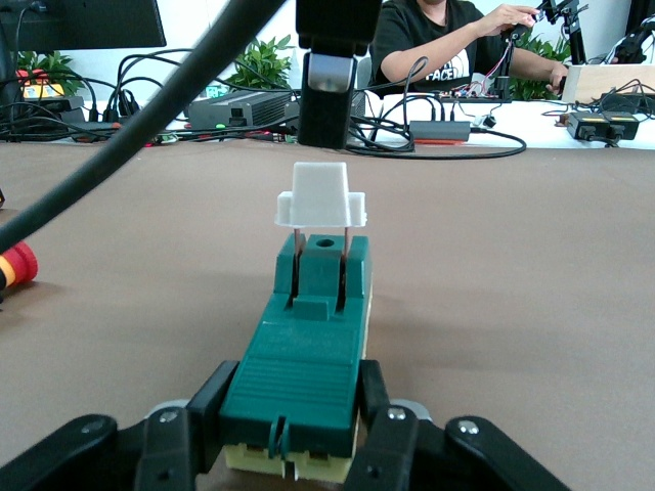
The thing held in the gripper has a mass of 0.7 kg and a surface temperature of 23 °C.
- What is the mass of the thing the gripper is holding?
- 0.7 kg
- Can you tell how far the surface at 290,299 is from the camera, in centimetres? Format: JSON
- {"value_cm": 18.1}
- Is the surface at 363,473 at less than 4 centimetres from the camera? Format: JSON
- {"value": false}
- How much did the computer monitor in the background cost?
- Can't tell from the photo.
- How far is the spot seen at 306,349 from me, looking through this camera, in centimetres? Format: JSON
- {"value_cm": 15.0}
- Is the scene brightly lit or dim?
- The scene is brightly and fairly evenly lit.
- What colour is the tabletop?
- The tabletop is a brownish tan.
